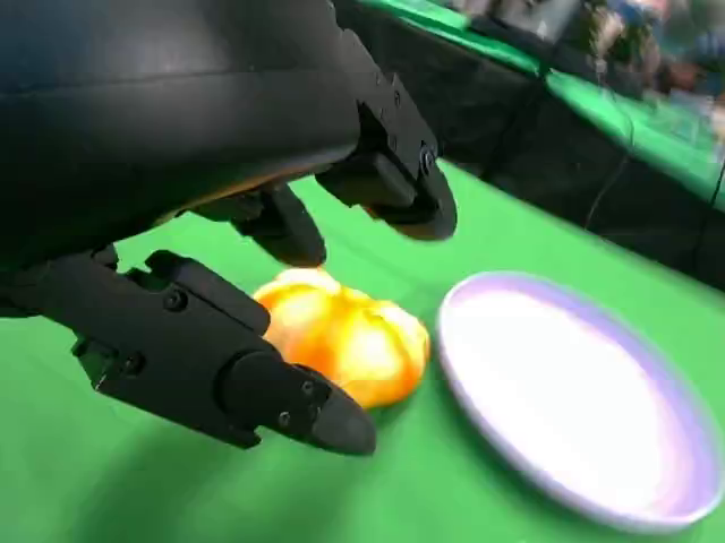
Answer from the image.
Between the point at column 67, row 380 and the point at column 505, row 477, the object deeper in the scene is the point at column 505, row 477.
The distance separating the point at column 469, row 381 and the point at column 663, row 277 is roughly 16.5 in.
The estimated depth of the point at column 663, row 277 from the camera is 22.1 in.
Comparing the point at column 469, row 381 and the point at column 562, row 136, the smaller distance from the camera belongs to the point at column 469, row 381.
